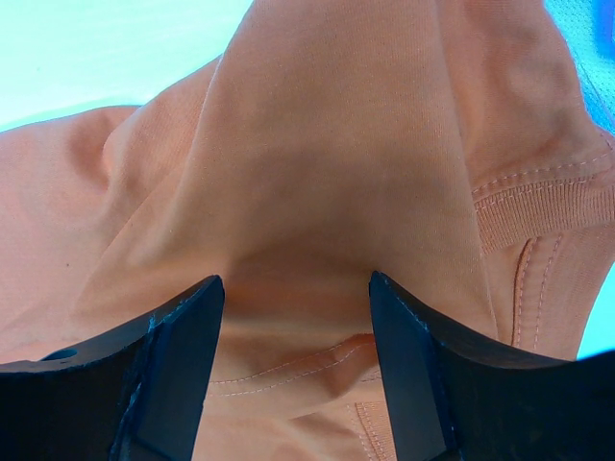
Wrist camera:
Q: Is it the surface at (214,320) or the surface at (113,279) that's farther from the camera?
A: the surface at (113,279)
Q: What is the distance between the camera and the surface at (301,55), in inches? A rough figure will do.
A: around 5 inches
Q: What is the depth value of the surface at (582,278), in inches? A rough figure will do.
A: around 6 inches
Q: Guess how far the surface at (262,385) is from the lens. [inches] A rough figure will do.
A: around 6 inches
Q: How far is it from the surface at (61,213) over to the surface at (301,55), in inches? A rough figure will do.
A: around 5 inches
